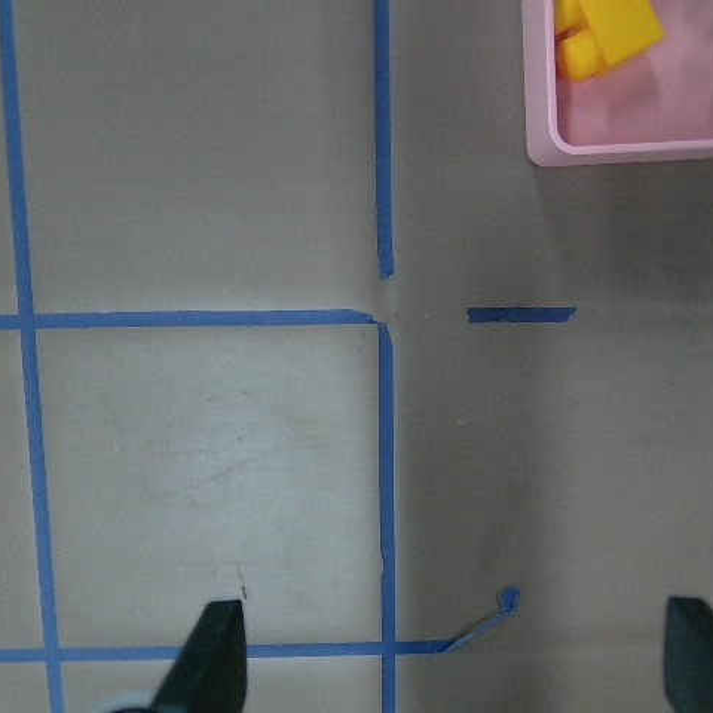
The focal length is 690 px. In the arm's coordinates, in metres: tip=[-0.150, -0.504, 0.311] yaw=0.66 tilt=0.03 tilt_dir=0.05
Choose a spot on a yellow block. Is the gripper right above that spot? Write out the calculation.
Yellow block: pixel (600, 33)
Where the gripper would land: (413, 385)
Error right in the image ≈ 0.114 m
Error up in the image ≈ 0.223 m
Image right, in the arm's axes = (cos(yaw), sin(yaw)) = (cos(0.66), sin(0.66)) = (0.790, 0.613)
Image up, in the arm's axes = (-sin(yaw), cos(yaw)) = (-0.613, 0.790)
Move = error right × image right + error up × image up = 0.114 × (0.790, 0.613) + 0.223 × (-0.613, 0.790) = (-0.047, 0.246) m
Target = tip + move = (-0.150, -0.504) + (-0.047, 0.246) = (-0.197, -0.258) m
Distance to move = √((-0.047)² + 0.246²) = 0.250 m
Lined up (within 0.02 m)? 0.250 ≥ 0.02, so no
